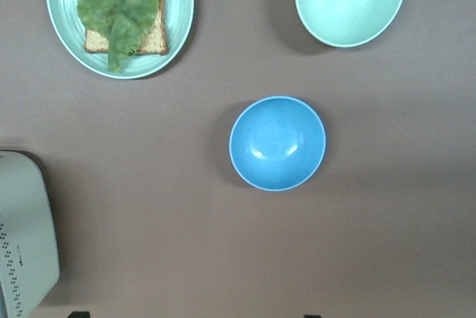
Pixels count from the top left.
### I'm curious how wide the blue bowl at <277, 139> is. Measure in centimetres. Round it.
13 centimetres

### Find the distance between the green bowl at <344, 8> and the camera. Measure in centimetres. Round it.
49 centimetres

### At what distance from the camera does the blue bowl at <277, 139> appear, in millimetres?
545 millimetres

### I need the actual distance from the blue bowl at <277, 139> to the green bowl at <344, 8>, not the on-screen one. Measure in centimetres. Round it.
20 centimetres

